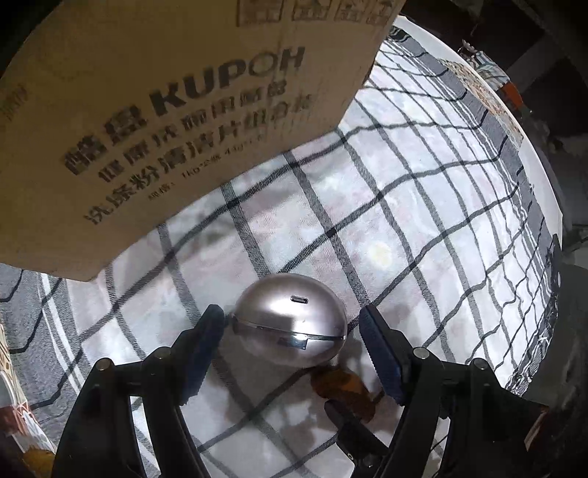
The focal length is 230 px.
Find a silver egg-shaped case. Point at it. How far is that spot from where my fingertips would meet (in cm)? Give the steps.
Where the fingertips would meet: at (291, 309), depth ≈ 13.1 cm
Silver egg-shaped case: at (290, 320), depth ≈ 10.7 cm
Forward = object depth − fingertip depth = 10.7 − 13.1 = -2.4 cm
Right of the fingertips ≈ 0.0 cm
Down from the fingertips ≈ -0.1 cm
Distance = √(forward² + right² + down²) = √((-2.4)² + 0.0² + (-0.1)²) = 2.4 cm
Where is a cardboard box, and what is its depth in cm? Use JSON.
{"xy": [165, 110], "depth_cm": 6.0}
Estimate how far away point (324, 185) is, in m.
0.157
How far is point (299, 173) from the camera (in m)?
0.156
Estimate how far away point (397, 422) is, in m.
0.126
